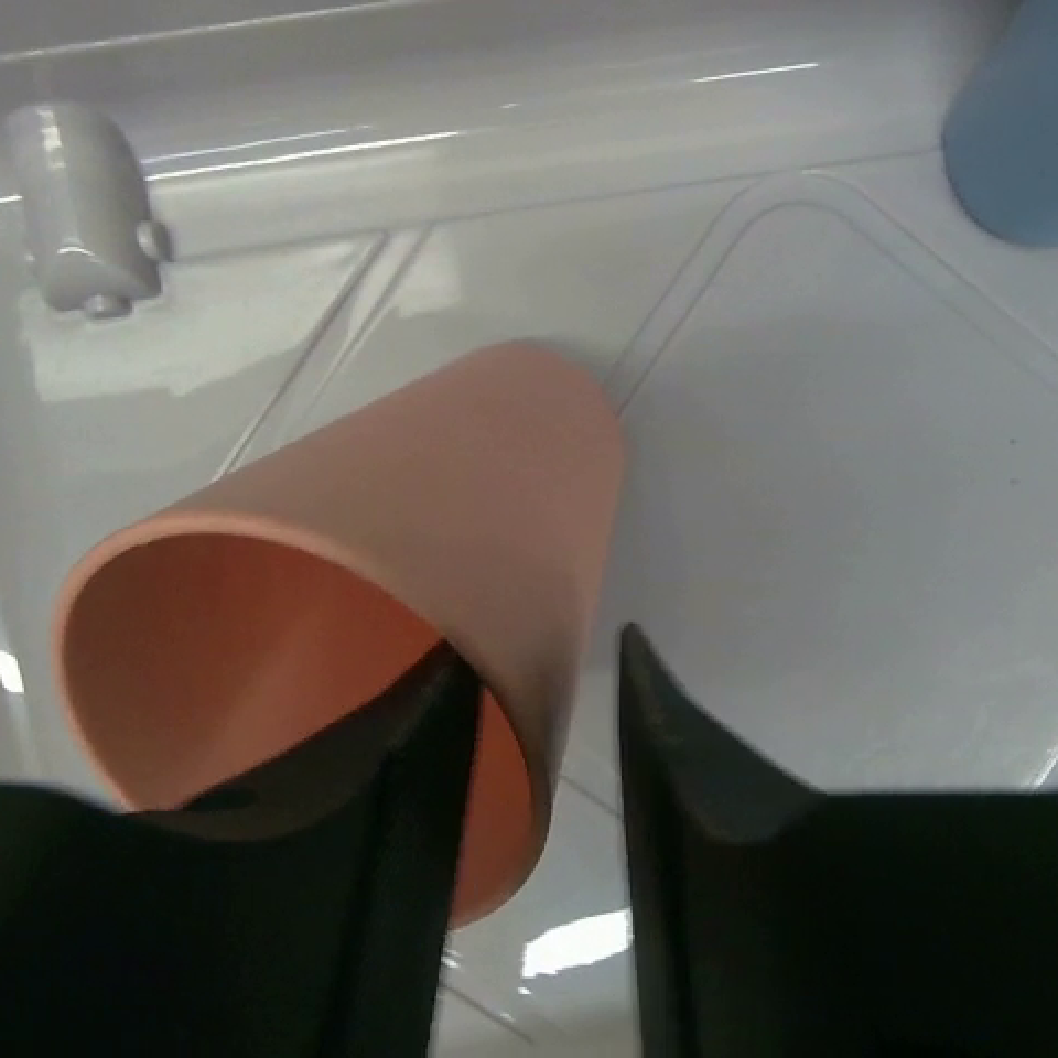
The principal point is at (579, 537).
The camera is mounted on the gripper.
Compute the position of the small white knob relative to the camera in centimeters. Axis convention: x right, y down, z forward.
-13.6, -9.6, 23.5
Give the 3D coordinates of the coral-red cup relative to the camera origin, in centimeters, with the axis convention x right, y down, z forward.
-2.1, 0.2, 11.9
